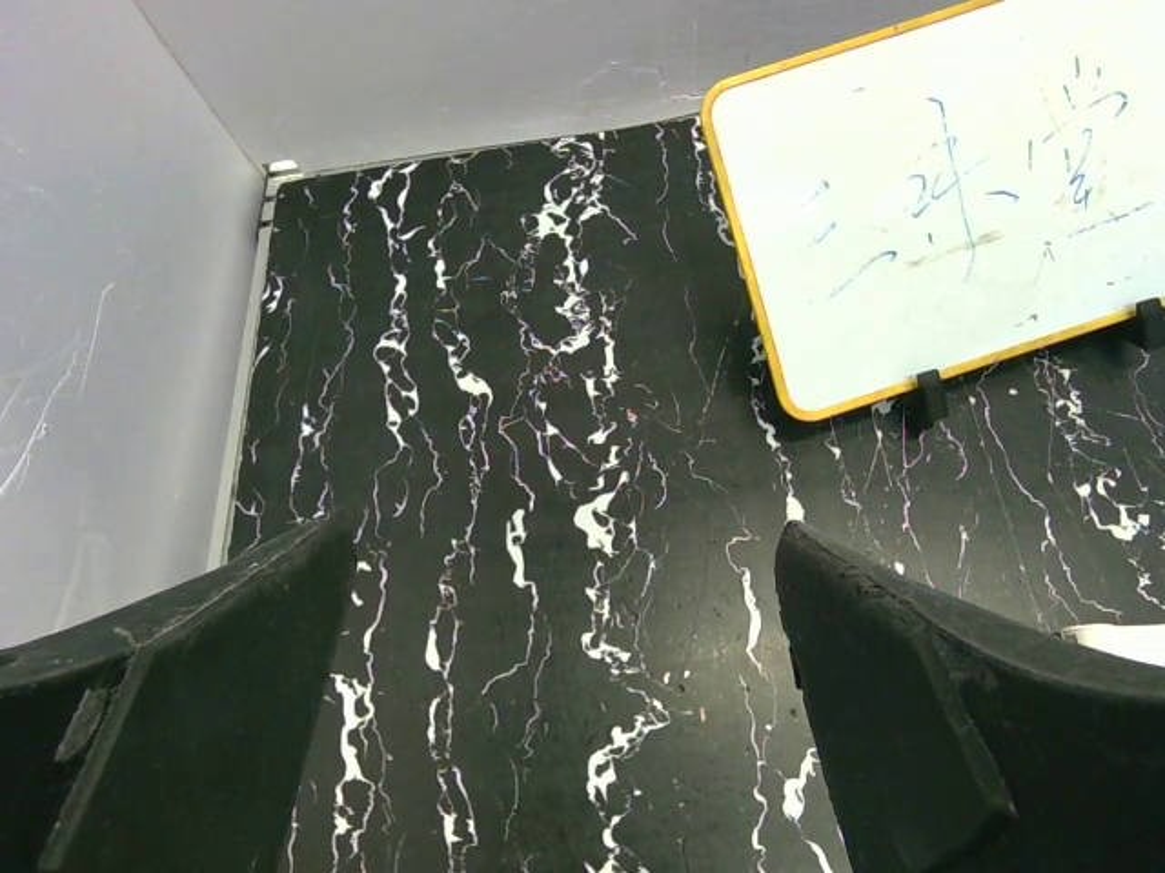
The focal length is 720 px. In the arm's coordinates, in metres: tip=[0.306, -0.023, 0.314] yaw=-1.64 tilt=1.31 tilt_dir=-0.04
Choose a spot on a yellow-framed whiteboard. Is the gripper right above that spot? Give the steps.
Yellow-framed whiteboard: at (940, 180)
Where the gripper would land: (625, 686)
Error right in the image ≈ 0.202 m
Error up in the image ≈ 0.280 m
Image right, in the arm's axes = (cos(yaw), sin(yaw)) = (cos(-1.64), sin(-1.64)) = (-0.069, -0.998)
Image up, in the arm's axes = (-sin(yaw), cos(yaw)) = (0.998, -0.069)
Move = error right × image right + error up × image up = 0.202 × (-0.069, -0.998) + 0.280 × (0.998, -0.069) = (0.266, -0.221) m
Target = tip + move = (0.306, -0.023) + (0.266, -0.221) = (0.572, -0.244) m
Length of the move = √(0.266² + (-0.221)²) = 0.346 m
Lined up (within 0.02 m)? 0.346 ≥ 0.02, so no
